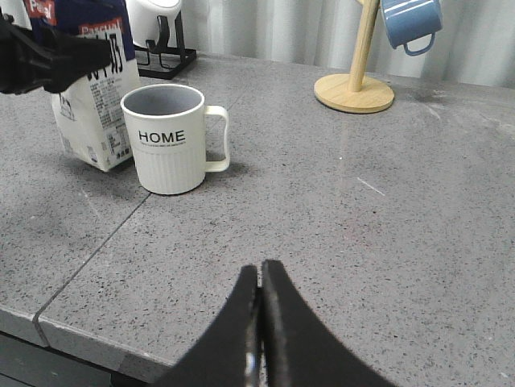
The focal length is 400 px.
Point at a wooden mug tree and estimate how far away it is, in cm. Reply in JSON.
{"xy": [351, 93], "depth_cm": 63.1}
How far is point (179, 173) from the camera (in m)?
0.416
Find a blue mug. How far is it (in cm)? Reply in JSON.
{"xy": [410, 19], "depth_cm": 53.5}
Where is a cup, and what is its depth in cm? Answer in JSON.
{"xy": [156, 109], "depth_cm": 43.9}
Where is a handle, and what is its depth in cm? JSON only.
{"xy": [220, 165], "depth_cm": 45.5}
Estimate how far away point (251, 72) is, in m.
0.732
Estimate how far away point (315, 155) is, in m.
0.505
